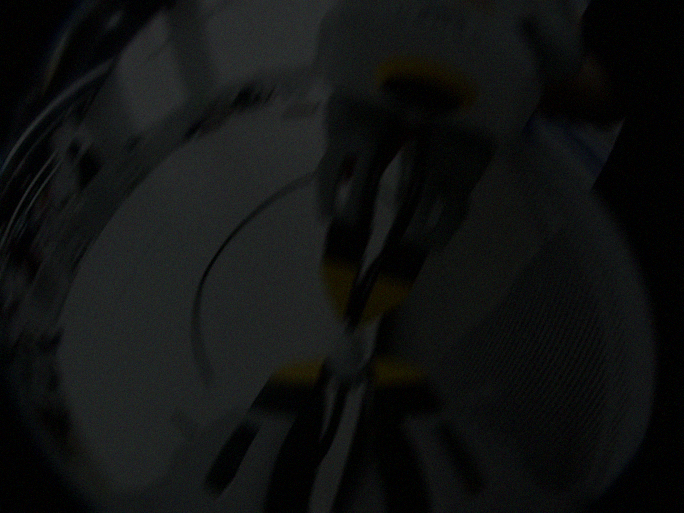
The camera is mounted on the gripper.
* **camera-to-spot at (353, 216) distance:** 0.113m
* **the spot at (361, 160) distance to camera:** 0.102m
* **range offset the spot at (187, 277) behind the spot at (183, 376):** 0.109m
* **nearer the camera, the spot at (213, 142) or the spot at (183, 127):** the spot at (213, 142)
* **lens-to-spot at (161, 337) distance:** 0.269m
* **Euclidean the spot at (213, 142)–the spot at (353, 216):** 1.021m
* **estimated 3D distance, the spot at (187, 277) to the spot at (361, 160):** 0.389m
